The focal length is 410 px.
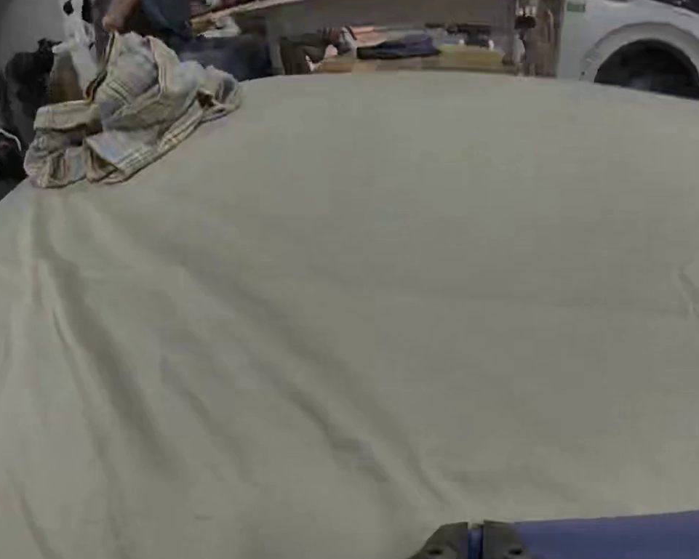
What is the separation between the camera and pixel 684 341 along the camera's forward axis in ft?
0.592

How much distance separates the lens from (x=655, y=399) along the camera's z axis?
0.521 ft

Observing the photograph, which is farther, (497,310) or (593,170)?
(593,170)

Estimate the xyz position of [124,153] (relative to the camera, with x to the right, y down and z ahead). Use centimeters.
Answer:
(-29.6, -16.5, 48.5)

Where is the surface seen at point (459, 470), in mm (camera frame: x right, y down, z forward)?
(43, 80, 156)

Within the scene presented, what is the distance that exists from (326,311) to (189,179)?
280 mm

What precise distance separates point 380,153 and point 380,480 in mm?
326

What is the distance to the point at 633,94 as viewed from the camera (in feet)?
2.002

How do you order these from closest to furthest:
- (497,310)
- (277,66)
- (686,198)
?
1. (497,310)
2. (686,198)
3. (277,66)

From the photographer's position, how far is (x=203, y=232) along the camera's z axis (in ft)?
1.107

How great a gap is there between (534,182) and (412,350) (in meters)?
0.217

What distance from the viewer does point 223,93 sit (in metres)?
0.621

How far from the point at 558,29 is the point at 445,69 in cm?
46.6

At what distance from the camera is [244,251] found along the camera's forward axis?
304mm

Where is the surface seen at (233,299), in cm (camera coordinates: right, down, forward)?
(-7.5, 1.1, 26.4)

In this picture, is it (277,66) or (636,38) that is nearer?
(636,38)

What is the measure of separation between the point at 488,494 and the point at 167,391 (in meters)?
0.176

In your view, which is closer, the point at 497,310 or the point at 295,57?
the point at 497,310

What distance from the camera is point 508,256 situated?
10.14 inches

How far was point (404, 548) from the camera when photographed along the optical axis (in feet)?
0.448

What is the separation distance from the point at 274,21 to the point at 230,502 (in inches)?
56.02

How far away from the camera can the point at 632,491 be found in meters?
0.129

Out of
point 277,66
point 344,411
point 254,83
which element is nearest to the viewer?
point 344,411
